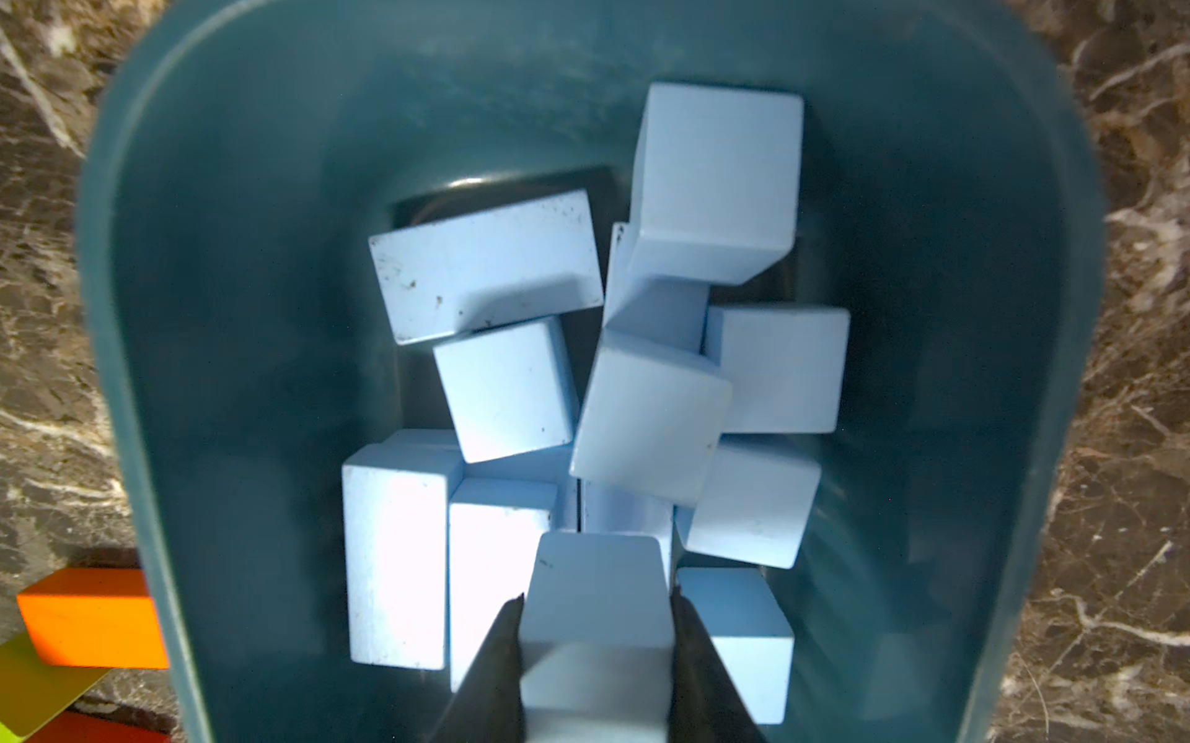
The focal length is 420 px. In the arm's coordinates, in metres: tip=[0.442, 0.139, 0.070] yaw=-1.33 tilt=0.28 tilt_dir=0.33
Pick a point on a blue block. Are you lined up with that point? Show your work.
Blue block: at (506, 367)
Spot straight below the gripper: (592, 619)
Gap right in the image ≈ -0.023 m
Gap up in the image ≈ 0.051 m
Image right, in the arm's axes = (cos(yaw), sin(yaw)) = (cos(-1.33), sin(-1.33)) = (0.238, -0.971)
Image up, in the arm's axes = (-sin(yaw), cos(yaw)) = (0.971, 0.238)
Move = gap right · image right + gap up · image up = -0.023 · (0.238, -0.971) + 0.051 · (0.971, 0.238) = (0.044, 0.034) m
New position = tip + move = (0.442, 0.139) + (0.044, 0.034) = (0.486, 0.173) m
Length of the move = √(0.044² + 0.034²) = 0.056 m
Lined up (within 0.02 m)? 0.056 ≥ 0.02, so no
